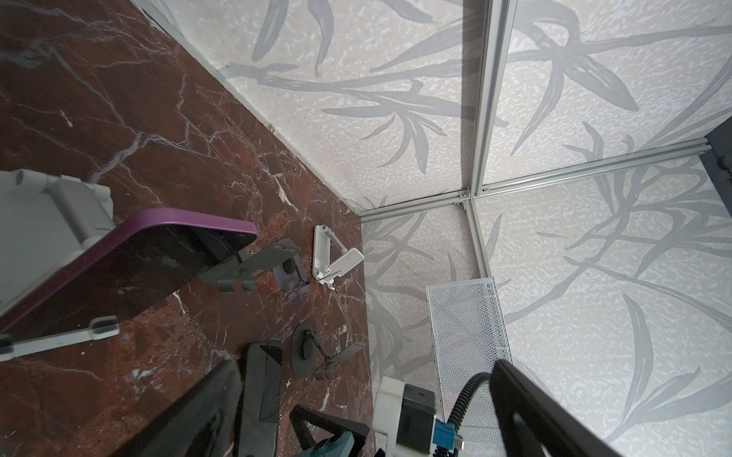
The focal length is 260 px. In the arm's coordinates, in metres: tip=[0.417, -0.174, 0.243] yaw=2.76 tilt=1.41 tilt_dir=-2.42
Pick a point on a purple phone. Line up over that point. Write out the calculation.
Purple phone: at (166, 245)
Going straight down, the gripper lands at: (5, 398)
Error right in the image ~ -0.030 m, ignoring height (the point only appears right of the landing spot because of the viewpoint)
Error up in the image ~ 0.055 m
Image right, in the arm's axes = (cos(yaw), sin(yaw)) = (cos(2.76), sin(2.76)) = (-0.928, 0.372)
Image up, in the arm's axes = (-sin(yaw), cos(yaw)) = (-0.372, -0.928)
Move = error right * image right + error up * image up = -0.030 * (-0.928, 0.372) + 0.055 * (-0.372, -0.928) = (0.007, -0.062) m
New position = tip + move = (0.417, -0.174) + (0.007, -0.062) = (0.424, -0.236) m
Length of the move = sqrt(0.007**2 + (-0.062)**2) = 0.062 m
Lined up already (within 0.02 m)? 0.062 >= 0.02, so no
